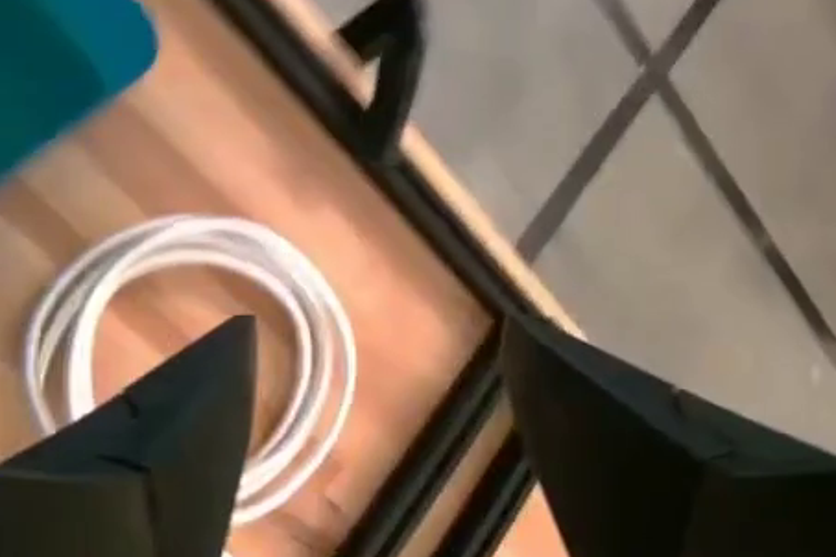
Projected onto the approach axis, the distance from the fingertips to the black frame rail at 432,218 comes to 0.22 m.
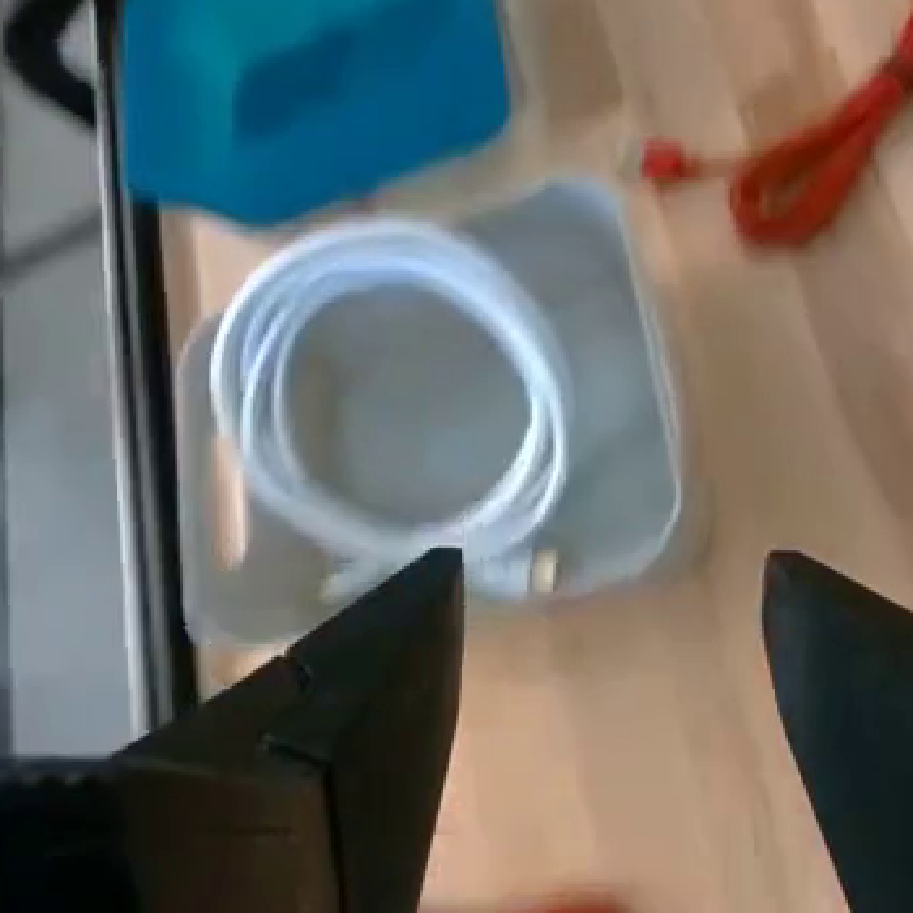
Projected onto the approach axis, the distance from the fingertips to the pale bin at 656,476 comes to 0.23 m.
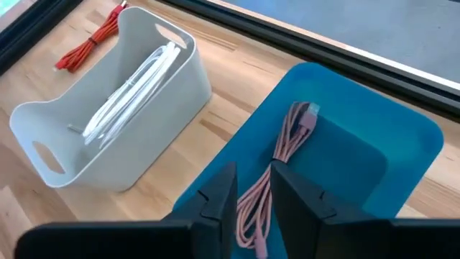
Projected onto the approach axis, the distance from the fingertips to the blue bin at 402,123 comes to 0.08 m.
